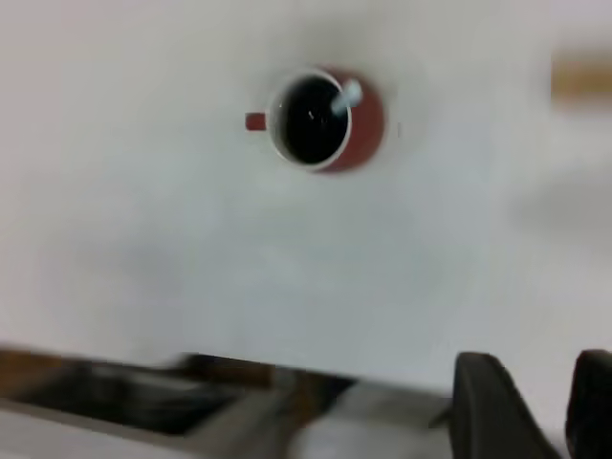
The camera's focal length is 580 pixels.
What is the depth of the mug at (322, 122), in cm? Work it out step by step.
Physical size ≈ 10.2 cm
Edge pixels: (287, 81), (358, 165)
Size in pixels = sqrt((358 - 287)^2 + (165 - 81)^2) = 110 px
Depth = focal length * physical size / size in pixels = 580 * 10.2 / 110 = 53.8 cm
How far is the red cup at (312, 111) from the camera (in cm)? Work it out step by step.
Physical size ≈ 10.2 cm
Edge pixels: (288, 82), (358, 165)
Size in pixels = sqrt((358 - 288)^2 + (165 - 82)^2) = 109 px
Depth = focal length * physical size / size in pixels = 580 * 10.2 / 109 = 54.3 cm
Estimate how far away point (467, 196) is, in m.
0.53
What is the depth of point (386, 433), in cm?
59.6
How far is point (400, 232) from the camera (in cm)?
55.8
